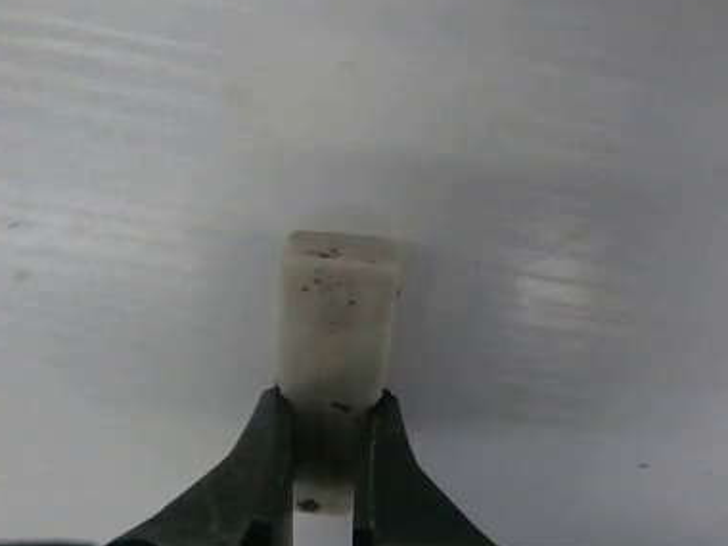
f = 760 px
Q1. From this photo, how wide is the off-white eraser block near (x=338, y=278)? Give it in inches.
A1. 0.8

Q2. Please tell me the depth of the off-white eraser block near (x=338, y=278) as seen from the camera. Give it in inches.
A2. 5.0

